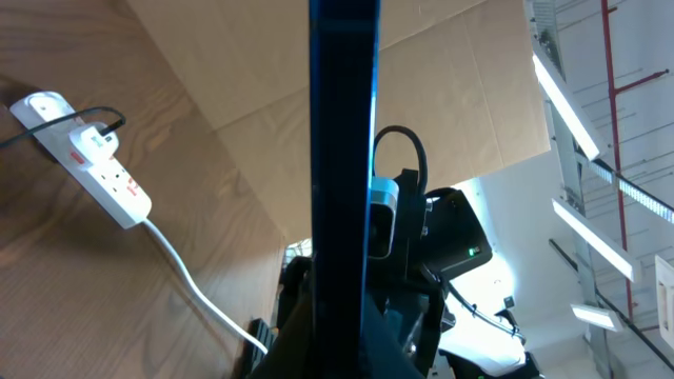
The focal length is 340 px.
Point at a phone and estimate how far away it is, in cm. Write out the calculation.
Position in the image: (342, 159)
Edge pixels: (312, 189), (369, 189)
Span in pixels = 369 − 312 = 57 px
Physical span ≈ 1.0 cm
Distance = focal length × physical span ÷ span in pixels = 340 × 1.0 ÷ 57 = 6.0 cm
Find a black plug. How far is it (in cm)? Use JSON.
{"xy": [115, 125], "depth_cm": 46.1}
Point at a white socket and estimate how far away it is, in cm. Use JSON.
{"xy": [91, 163], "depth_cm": 44.0}
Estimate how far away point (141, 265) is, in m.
0.513
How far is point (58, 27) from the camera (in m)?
0.540
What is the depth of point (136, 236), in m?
0.526
